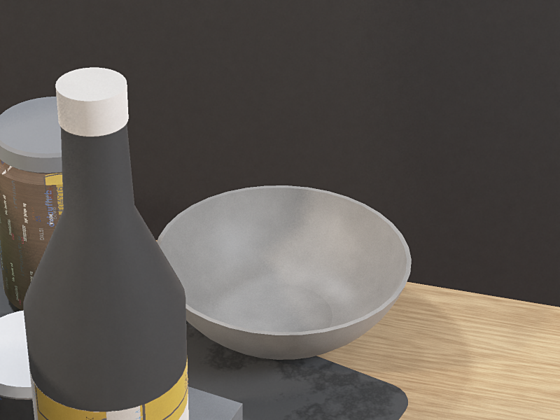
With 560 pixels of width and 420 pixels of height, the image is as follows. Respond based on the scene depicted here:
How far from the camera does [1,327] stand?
74.4 centimetres

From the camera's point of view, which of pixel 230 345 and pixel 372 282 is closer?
pixel 230 345

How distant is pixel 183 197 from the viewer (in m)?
1.406

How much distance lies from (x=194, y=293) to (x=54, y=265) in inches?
12.63

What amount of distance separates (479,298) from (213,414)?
9.96 inches

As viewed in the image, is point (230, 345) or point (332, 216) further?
point (332, 216)

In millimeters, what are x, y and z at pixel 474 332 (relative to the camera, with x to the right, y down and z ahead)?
(132, 83, 927)

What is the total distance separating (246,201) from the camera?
38.21 inches

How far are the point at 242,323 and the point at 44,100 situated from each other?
7.88 inches

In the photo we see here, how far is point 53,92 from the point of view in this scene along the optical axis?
1.376 m

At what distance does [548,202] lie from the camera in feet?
4.265

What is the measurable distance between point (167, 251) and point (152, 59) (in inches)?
17.46

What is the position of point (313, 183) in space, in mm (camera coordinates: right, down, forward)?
(34, -27, 1355)

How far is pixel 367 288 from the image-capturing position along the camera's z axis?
935 mm

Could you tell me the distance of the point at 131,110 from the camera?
4.475ft

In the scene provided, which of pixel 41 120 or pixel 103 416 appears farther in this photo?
pixel 41 120

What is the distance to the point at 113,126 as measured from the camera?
1.895ft
